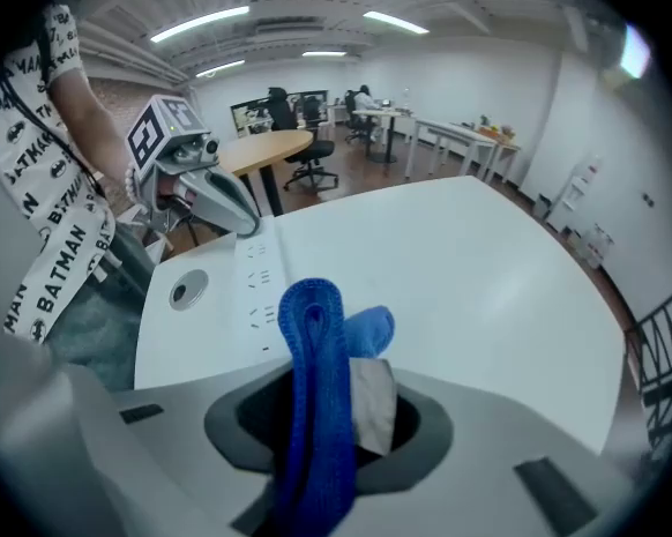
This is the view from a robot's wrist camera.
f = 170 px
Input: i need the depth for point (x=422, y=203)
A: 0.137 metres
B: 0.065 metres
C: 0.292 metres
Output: C: 0.292 metres
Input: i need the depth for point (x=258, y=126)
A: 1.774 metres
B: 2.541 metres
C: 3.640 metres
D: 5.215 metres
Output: C: 3.640 metres
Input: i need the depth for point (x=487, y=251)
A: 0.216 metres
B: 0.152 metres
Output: A: 0.216 metres
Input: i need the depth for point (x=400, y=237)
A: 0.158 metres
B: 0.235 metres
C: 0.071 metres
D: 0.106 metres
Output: B: 0.235 metres
